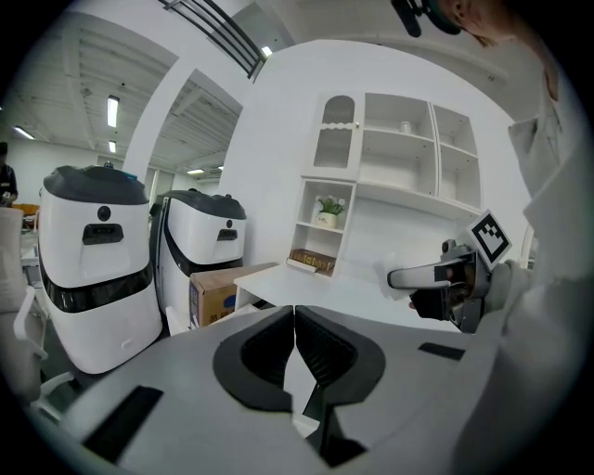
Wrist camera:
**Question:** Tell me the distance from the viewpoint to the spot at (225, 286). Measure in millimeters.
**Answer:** 546 millimeters.

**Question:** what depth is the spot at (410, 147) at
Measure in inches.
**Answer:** 22.9 inches.

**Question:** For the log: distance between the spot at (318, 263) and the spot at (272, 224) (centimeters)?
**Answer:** 58.2 centimeters.

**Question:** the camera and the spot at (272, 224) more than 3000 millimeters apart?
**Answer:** No.

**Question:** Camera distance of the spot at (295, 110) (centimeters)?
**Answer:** 102.0 centimeters.

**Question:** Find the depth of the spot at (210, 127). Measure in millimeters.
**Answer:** 2133 millimeters.

